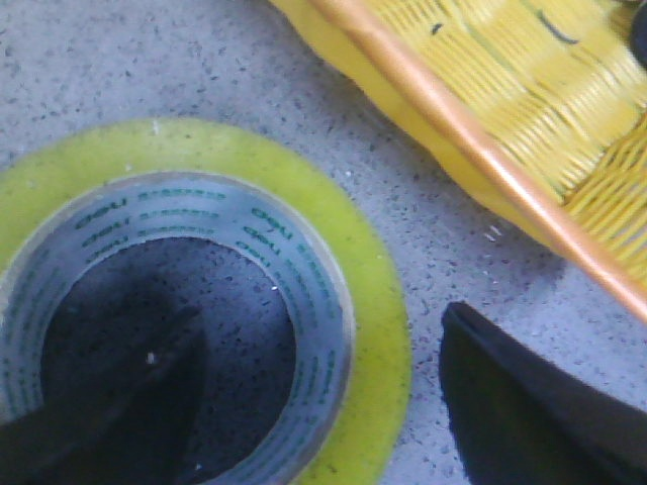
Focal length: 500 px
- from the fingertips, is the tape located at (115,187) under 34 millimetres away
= No
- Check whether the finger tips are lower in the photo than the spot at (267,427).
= No
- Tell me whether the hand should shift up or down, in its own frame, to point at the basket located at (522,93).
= up
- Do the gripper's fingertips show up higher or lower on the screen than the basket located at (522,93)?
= Lower
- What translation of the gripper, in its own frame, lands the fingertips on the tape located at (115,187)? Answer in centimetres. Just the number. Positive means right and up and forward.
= -5.1, 3.6, 2.4
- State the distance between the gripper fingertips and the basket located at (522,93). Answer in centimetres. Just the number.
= 17.7
